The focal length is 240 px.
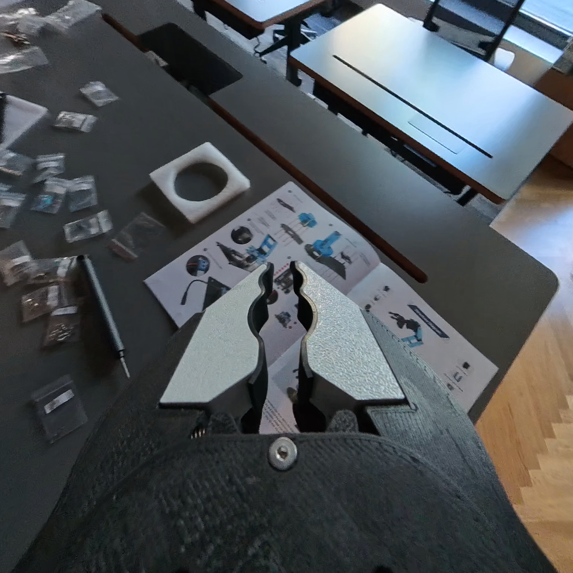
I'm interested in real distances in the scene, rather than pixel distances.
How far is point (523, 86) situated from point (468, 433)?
193.3 cm

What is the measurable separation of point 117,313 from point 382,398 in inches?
14.34

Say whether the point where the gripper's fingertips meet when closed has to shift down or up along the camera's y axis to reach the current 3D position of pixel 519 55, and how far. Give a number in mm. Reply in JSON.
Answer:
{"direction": "up", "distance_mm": 1870}

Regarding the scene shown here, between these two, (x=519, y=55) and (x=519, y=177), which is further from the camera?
(x=519, y=55)

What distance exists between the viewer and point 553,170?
1939 mm

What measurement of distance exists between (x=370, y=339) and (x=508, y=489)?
5.946 ft

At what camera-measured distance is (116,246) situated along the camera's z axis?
358 mm

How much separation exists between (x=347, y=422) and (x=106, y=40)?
0.840m

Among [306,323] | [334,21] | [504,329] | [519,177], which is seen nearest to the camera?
[306,323]

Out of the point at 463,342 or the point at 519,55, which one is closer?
the point at 463,342

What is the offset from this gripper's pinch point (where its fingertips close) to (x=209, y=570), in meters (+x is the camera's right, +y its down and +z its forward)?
(-0.010, 0.057, -0.116)

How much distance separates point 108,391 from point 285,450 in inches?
13.19

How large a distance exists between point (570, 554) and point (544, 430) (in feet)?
1.645

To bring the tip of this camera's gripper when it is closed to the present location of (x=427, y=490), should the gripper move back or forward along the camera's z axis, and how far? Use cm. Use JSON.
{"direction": "back", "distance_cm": 10.8}

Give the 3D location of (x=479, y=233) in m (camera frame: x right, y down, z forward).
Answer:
(0.324, -0.088, 0.404)

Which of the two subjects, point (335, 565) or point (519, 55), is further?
point (519, 55)

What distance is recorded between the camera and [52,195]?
15.00 inches

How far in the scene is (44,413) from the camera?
0.280 metres

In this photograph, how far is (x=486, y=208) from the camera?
69.36 inches

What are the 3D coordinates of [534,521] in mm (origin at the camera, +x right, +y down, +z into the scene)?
(1176, 1115, 1141)

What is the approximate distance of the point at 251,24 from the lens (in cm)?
127.4

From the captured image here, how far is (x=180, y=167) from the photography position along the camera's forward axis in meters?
0.406

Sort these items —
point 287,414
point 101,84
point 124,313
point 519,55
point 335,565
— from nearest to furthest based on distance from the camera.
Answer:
point 335,565, point 287,414, point 124,313, point 101,84, point 519,55

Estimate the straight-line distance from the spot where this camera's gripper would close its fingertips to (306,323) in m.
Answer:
0.056

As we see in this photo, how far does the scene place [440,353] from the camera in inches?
12.92

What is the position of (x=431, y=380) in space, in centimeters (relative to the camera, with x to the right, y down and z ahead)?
(4.2, 2.7, 6.9)

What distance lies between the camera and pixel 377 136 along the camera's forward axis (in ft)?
4.121
